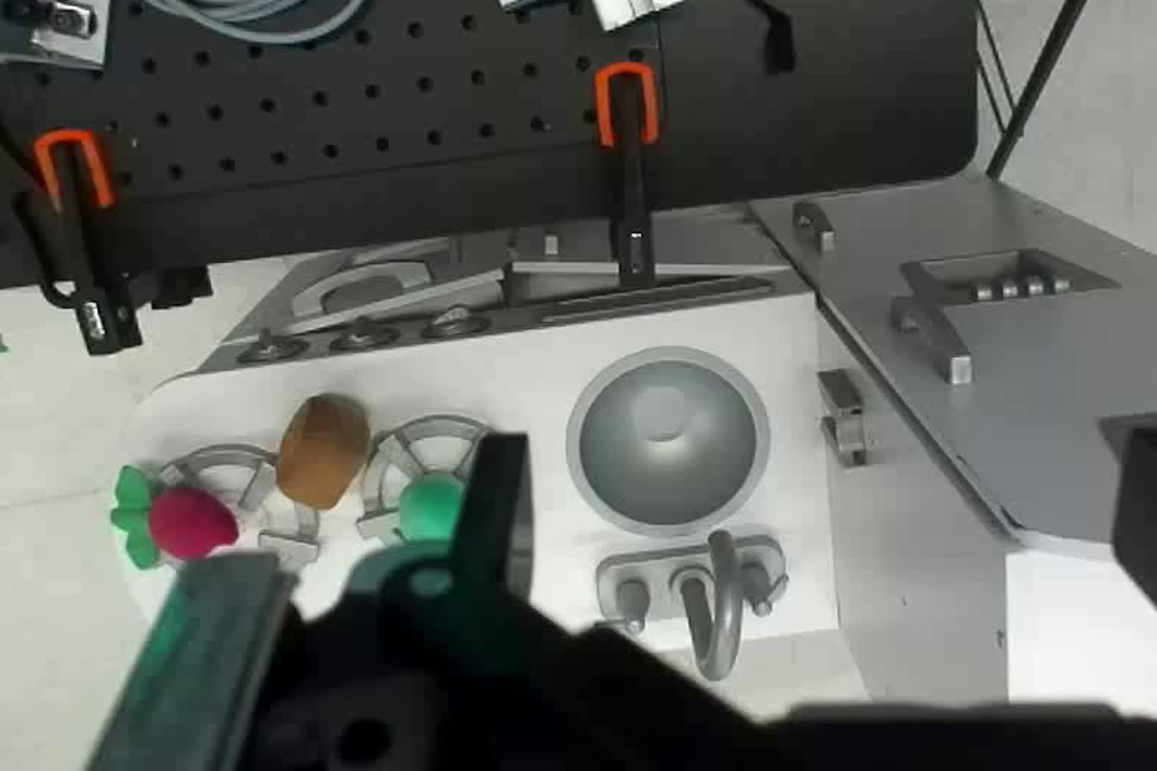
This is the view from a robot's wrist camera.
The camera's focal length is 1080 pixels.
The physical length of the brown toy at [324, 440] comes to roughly 0.086 m.
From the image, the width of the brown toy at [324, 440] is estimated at 0.062 m.
